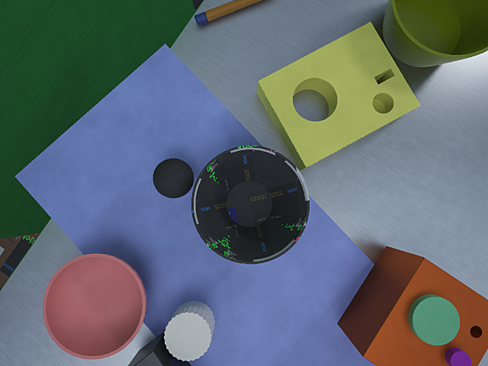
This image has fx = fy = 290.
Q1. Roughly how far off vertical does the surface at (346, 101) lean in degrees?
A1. About 90°.

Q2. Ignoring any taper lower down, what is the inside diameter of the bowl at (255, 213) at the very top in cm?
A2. About 10.1 cm.

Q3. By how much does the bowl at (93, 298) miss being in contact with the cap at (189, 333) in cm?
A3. About 2.3 cm.

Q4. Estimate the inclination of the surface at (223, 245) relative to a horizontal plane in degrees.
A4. About 62°.

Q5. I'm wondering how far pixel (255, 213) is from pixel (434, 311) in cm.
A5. About 17.2 cm.

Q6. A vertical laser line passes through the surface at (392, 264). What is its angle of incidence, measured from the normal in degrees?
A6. About 90°.

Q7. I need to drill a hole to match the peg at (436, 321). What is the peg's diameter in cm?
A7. About 3.8 cm.

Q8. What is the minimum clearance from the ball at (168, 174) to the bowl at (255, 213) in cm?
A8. About 1.7 cm.

